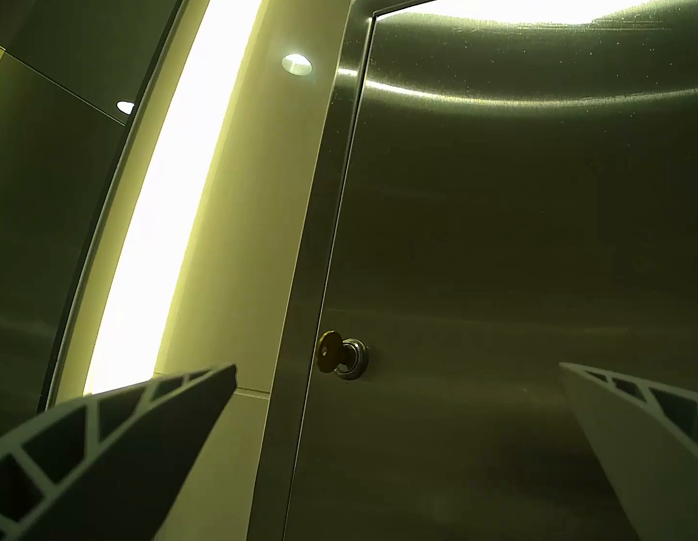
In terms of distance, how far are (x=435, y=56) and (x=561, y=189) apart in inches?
5.26

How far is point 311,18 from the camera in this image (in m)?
0.393

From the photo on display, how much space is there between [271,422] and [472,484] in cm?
12.3

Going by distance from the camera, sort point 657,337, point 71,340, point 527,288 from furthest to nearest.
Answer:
point 71,340 > point 527,288 > point 657,337

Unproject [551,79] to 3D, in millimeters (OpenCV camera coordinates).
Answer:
(111, -105, 241)

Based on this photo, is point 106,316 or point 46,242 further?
point 46,242

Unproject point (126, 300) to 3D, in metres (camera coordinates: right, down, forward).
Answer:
(-0.170, 0.023, 0.363)

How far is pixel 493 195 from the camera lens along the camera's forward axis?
24.1cm

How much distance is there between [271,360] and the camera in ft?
0.977

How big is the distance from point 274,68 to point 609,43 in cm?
27.1

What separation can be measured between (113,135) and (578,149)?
114.0 centimetres

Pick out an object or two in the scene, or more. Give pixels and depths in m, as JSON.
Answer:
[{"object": "tall brushed stainless-steel towel dispenser", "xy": [660, 238], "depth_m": 0.188}]

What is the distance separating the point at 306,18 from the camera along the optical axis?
396 mm

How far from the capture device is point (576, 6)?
0.805 ft

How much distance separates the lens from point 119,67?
3.604 feet

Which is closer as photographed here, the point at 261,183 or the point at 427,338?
the point at 427,338

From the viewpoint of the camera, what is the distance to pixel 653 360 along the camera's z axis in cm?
17.7

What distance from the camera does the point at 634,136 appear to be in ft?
0.679
